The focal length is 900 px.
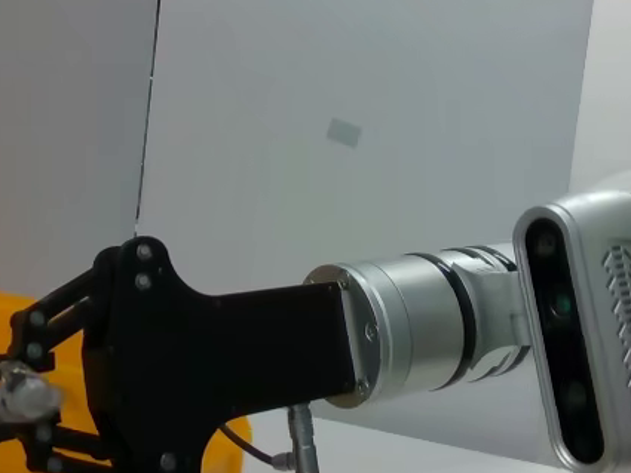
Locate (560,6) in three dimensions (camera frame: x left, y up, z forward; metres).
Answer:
(-0.209, 0.197, 0.784)

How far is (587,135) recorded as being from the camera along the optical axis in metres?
2.356

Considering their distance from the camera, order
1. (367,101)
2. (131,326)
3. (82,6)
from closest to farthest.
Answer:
(131,326), (82,6), (367,101)

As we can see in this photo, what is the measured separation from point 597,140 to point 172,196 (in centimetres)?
172.2

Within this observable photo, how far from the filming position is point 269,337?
338 mm

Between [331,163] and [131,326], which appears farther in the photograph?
[331,163]

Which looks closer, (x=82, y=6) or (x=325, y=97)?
(x=82, y=6)

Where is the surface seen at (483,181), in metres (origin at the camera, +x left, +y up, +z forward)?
(-0.149, 0.049, 0.810)

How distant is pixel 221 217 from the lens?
2.831ft

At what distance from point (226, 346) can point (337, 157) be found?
522 mm

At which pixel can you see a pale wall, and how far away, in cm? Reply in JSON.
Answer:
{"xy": [406, 39], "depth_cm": 81.4}

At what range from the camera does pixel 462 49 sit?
2.640ft

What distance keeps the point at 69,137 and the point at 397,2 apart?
313mm

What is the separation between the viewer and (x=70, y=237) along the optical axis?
767 millimetres

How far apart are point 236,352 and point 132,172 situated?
0.558 m

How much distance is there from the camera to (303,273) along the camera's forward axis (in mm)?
851

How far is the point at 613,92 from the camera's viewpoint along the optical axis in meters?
2.330

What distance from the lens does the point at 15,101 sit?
66.5 centimetres
